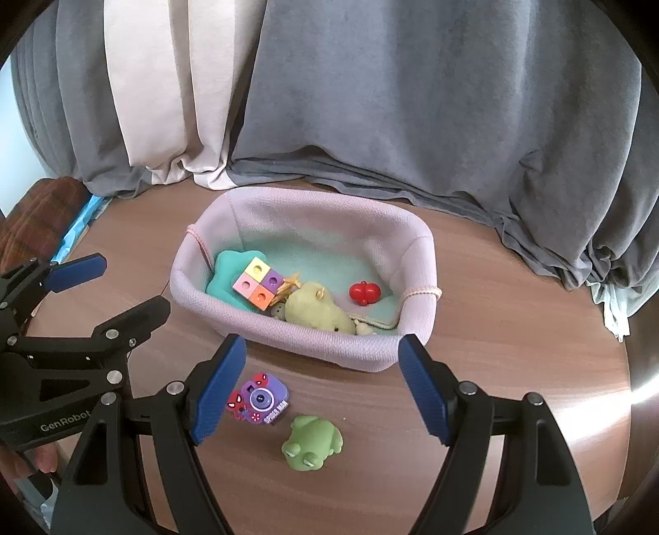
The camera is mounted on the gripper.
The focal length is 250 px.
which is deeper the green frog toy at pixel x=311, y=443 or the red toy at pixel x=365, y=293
the red toy
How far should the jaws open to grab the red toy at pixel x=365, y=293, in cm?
Close to 3.3 cm.
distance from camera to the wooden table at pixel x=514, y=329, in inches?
About 10.6 in from the camera.
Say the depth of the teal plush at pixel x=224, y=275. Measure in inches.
9.5 in or so.
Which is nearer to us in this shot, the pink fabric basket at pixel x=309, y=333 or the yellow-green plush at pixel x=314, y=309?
That's the pink fabric basket.
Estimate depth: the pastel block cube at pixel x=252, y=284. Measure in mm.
It's roughly 238 mm from the lens.
